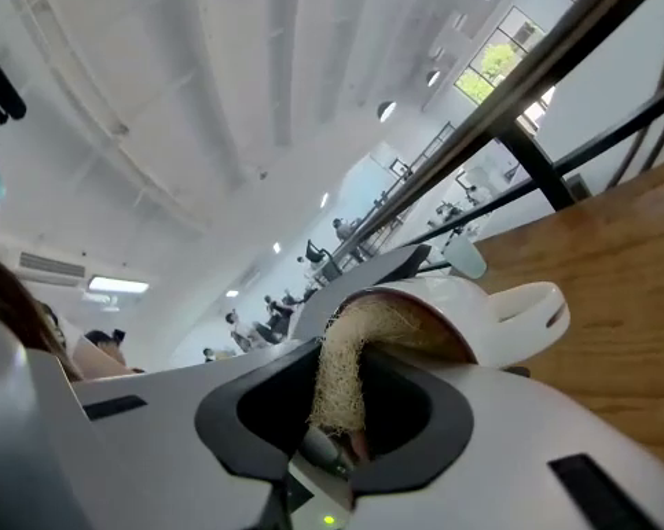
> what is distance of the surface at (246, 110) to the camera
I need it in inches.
about 98.5 in
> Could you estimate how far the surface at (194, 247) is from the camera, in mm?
about 3736 mm
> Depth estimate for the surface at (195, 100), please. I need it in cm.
about 186.8 cm
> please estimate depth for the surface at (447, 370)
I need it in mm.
about 71 mm
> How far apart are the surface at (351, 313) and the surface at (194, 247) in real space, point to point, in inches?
about 179.5 in
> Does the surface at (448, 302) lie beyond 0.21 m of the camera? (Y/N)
N
